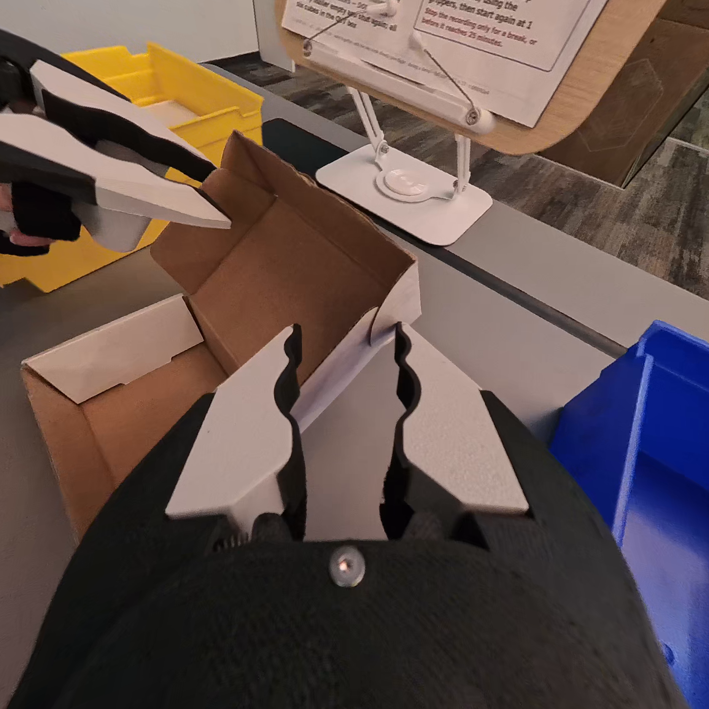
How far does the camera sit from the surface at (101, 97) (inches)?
6.5 inches.
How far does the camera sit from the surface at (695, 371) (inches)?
8.0 inches.
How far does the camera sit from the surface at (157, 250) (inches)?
8.1 inches.
